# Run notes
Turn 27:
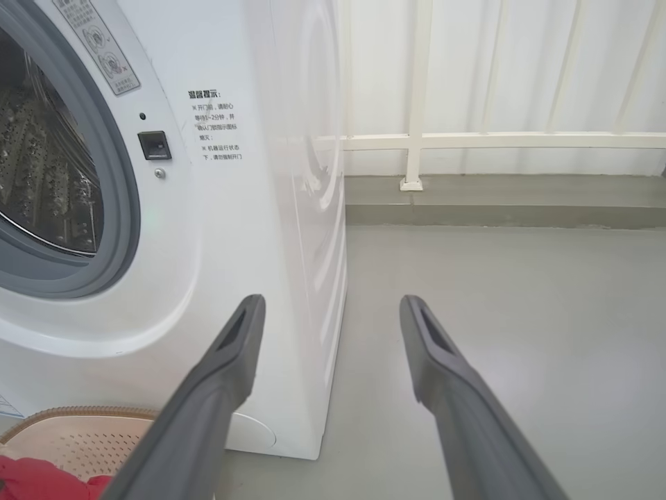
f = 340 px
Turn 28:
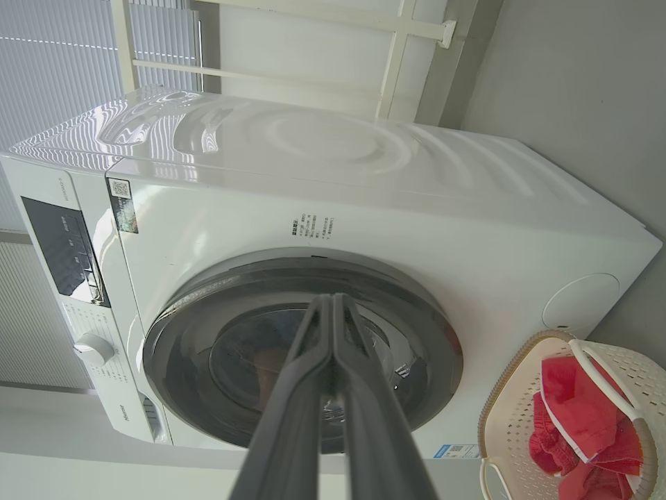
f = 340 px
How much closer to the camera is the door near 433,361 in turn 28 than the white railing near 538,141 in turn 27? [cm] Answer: 62.2 cm
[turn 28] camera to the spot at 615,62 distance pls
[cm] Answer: about 59.2 cm
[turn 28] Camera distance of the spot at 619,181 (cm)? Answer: about 55.1 cm
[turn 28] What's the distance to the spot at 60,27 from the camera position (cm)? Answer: about 112.1 cm
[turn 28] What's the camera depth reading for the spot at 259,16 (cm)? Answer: about 113.1 cm
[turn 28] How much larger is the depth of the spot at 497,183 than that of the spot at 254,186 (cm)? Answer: about 14.2 cm
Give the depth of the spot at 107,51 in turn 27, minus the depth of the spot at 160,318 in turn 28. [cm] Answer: -18.5 cm
